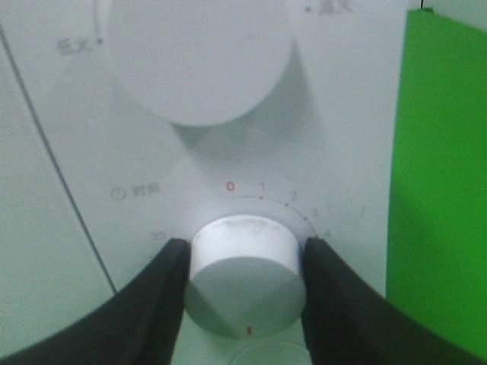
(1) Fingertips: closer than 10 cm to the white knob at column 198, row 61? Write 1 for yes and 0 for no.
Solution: 1
